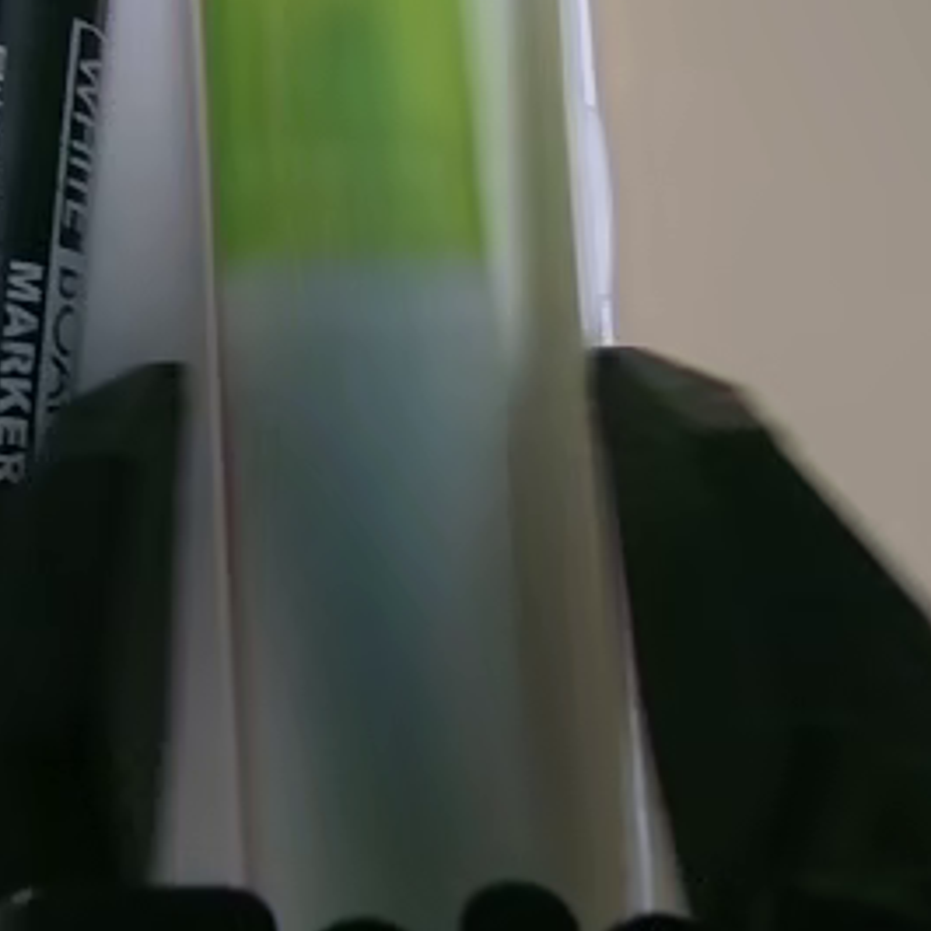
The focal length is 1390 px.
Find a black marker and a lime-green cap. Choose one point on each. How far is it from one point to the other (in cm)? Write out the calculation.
Black marker: pixel (8, 148), depth ≈ 14.0 cm
Lime-green cap: pixel (341, 138), depth ≈ 13.9 cm
Difference across the image ≈ 3.3 cm
Depth difference = 14.0 - 13.9 = 0.1 cm
Distance = √(difference across the image² + depth difference²) = √(3.3² + 0.1²) = 3.3 cm
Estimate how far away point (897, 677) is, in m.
0.079
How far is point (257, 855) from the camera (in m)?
0.139
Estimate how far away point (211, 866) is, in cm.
14.1
